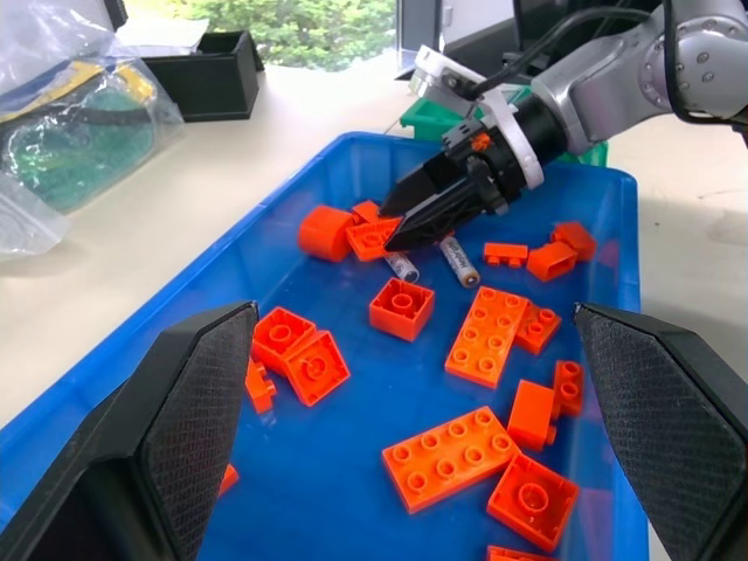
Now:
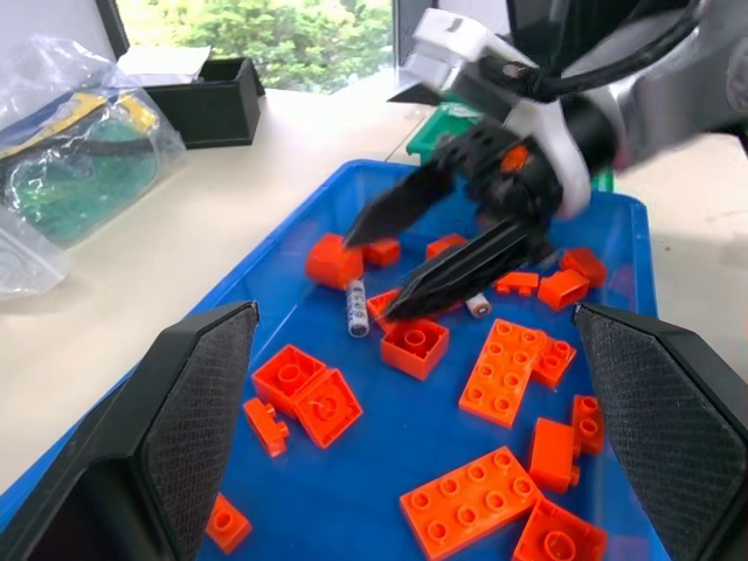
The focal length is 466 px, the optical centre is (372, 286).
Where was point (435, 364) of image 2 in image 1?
[422, 326]
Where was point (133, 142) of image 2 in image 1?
[131, 111]
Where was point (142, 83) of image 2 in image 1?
[140, 54]
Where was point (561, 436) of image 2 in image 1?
[542, 397]
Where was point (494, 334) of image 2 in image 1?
[479, 300]
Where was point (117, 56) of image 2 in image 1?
[115, 27]
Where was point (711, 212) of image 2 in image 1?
[703, 192]
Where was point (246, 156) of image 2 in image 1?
[243, 129]
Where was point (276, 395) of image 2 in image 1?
[266, 353]
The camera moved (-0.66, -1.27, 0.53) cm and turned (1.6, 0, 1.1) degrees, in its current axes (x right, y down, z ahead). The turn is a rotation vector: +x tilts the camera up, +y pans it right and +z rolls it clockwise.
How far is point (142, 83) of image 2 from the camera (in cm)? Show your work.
In image 1: (140, 54)
Lens distortion: small
With the camera's turn undone = (140, 54) rotated by (-1.6, 0, -1.1) degrees = (139, 74)
Disparity in y = 74 − 83 = -9 px, too small to triangulate
Depth by eye ≈ 54.2 cm
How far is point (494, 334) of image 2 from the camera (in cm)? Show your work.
In image 1: (479, 300)
Lens distortion: small
With the camera's turn undone = (479, 300) rotated by (-1.6, 0, -1.1) degrees = (479, 311)
Disparity in y = 311 − 334 = -23 px
Pixels from centre = 311 − 286 = 25 px
Depth = (focal length × move down − pixels from centre × move ahead) ÷ disparity = (466 × (-1.27) − 25 × 0.53) ÷ (-23) = (-591.82 − 13.25) ÷ (-23) = -605.07 ÷ (-23) = 26.3 cm
